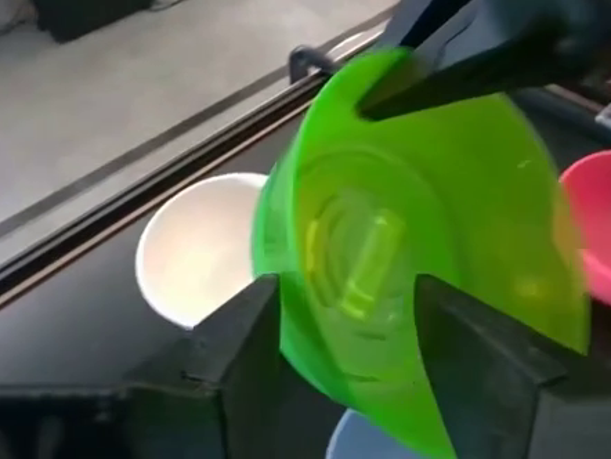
**Is the fingertip distance to the white bowl at 191,253 shorter than 80cm? Yes or no?**
yes

